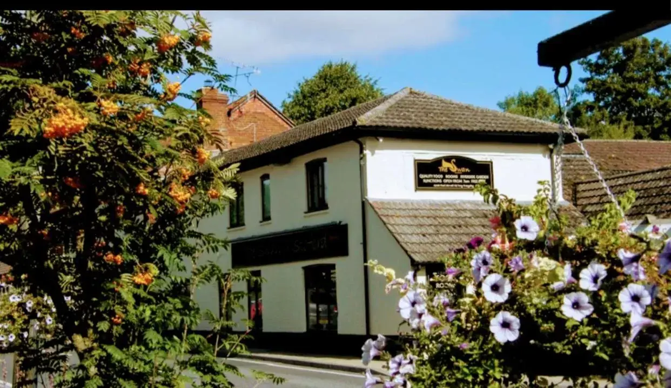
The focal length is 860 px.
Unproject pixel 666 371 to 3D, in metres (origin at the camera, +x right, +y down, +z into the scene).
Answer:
(1.06, 0.57, 2.73)

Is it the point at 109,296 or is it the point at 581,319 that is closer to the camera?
the point at 581,319

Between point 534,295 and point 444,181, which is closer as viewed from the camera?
point 534,295

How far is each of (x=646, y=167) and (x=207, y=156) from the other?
93.5ft

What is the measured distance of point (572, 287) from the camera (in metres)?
3.39

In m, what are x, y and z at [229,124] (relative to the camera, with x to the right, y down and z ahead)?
(-4.99, -3.30, 40.41)

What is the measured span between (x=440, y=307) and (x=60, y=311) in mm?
2635

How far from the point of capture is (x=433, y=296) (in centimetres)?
408

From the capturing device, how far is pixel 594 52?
3.25 metres

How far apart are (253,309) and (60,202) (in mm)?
23523

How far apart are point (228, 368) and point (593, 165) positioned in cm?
259

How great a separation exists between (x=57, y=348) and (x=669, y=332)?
4158 millimetres

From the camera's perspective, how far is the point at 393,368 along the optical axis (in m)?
3.93

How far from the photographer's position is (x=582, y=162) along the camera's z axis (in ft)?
95.7

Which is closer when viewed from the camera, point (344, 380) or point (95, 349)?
point (95, 349)

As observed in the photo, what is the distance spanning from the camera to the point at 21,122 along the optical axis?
4699 millimetres

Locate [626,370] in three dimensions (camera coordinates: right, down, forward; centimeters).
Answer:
(103, 62, 302)

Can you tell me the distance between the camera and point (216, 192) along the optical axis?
573 cm

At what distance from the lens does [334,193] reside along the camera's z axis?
2436cm

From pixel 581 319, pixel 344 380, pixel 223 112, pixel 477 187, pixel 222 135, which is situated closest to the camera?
pixel 581 319

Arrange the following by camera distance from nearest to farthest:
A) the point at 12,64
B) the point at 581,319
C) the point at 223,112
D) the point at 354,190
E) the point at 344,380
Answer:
the point at 581,319
the point at 12,64
the point at 344,380
the point at 354,190
the point at 223,112

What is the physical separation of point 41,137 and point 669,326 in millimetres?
3515

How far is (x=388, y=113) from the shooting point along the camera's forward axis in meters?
23.9
